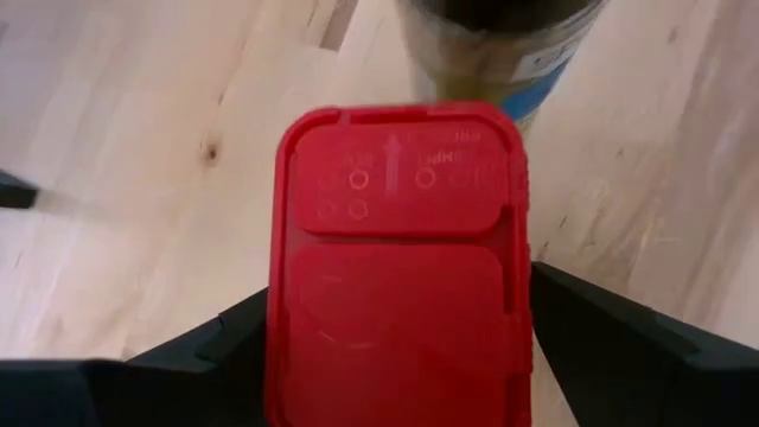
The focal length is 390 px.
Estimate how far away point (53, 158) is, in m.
0.18
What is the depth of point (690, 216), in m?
0.14
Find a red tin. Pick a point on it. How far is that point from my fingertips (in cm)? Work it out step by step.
Where the fingertips would meet: at (418, 285), depth ≈ 11.0 cm
Red tin: at (396, 273), depth ≈ 7.2 cm
Forward = object depth - fingertip depth = 7.2 - 11.0 = -3.8 cm
Right of the fingertips ≈ -0.7 cm
Down from the fingertips ≈ -0.9 cm
Straight-line distance = sqrt(forward^2 + right^2 + down^2) = sqrt((-3.8)^2 + (-0.7)^2 + (-0.9)^2) = 4.0 cm
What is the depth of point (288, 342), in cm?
7.4
